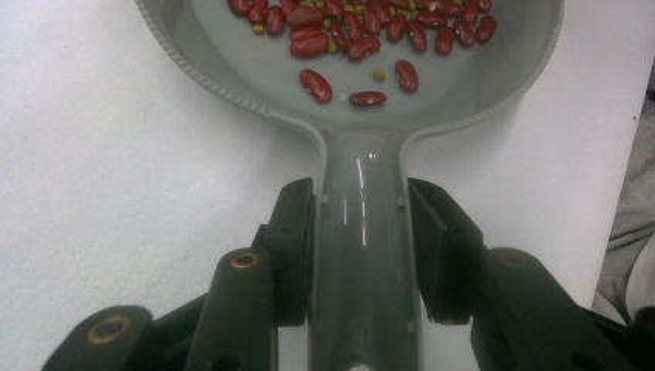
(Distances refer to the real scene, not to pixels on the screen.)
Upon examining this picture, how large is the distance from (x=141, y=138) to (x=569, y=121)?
19.6 centimetres

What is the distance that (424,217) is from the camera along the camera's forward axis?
82mm

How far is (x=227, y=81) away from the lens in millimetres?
131

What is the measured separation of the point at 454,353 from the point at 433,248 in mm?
74

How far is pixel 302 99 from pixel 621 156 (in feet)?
0.514

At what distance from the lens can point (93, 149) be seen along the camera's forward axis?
13.1cm

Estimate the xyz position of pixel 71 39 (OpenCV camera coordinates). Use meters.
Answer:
(-0.110, -0.063, 0.143)

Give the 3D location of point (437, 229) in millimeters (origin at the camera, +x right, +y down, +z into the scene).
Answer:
(24, 10, 74)

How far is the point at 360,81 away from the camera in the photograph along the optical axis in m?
0.151

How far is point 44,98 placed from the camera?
0.441 feet

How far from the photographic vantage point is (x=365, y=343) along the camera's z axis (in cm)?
7.2

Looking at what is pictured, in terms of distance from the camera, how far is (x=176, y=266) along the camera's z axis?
12.2 cm

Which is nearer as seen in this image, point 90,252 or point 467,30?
point 90,252

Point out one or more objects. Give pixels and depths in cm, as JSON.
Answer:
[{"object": "beans", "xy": [356, 31], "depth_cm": 16.0}]

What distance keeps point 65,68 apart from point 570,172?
0.746 ft

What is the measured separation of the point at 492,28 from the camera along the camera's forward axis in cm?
16.9

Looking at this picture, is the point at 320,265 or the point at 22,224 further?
the point at 22,224
